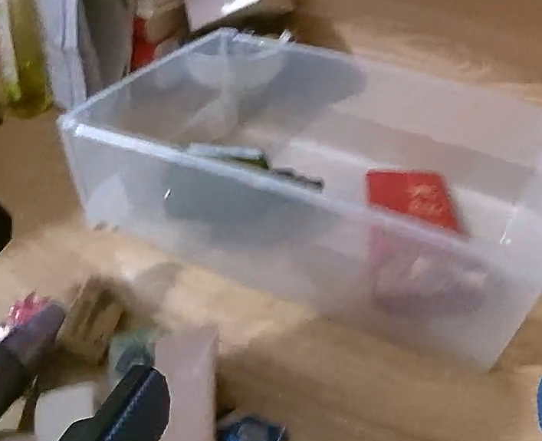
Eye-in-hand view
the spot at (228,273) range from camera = 10.0 inches
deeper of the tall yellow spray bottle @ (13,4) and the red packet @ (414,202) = the tall yellow spray bottle
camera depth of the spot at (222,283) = 10.0 inches
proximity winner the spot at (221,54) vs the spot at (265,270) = the spot at (265,270)
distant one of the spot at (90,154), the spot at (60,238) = the spot at (60,238)
